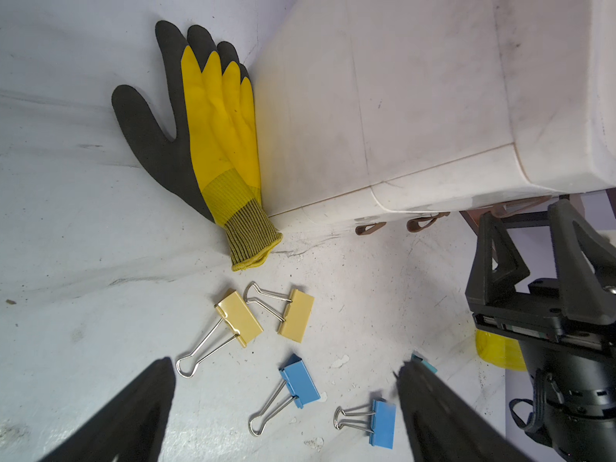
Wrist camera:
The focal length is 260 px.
- If you stood behind the lens, would the pale yellow binder clip located at column 243, row 324 be on your right compared to the blue clip located at column 382, row 412?
- No
- Which direction, left or right in the image, do you nudge the pale yellow binder clip located at column 243, row 324 to move it nearer the blue clip located at column 382, row 412?
- Right
